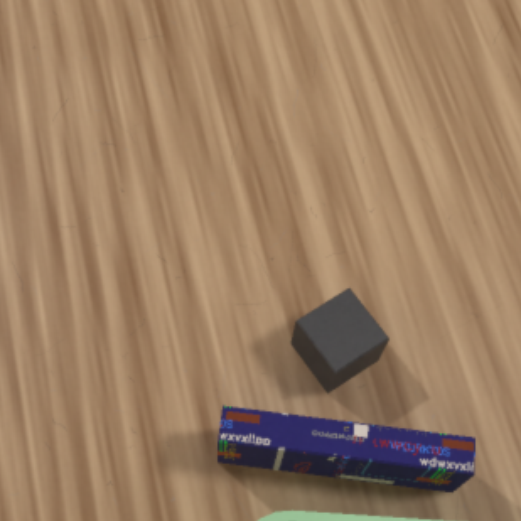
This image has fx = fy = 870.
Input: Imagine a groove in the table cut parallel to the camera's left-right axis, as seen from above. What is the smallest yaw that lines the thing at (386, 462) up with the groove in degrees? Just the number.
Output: 6
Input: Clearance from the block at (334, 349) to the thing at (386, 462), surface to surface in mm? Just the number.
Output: 20
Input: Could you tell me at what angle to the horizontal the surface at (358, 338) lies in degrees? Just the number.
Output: 0
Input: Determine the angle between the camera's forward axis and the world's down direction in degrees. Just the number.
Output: 27
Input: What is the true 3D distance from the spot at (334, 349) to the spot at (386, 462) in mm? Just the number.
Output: 48
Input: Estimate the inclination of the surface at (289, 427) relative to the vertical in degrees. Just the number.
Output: 90
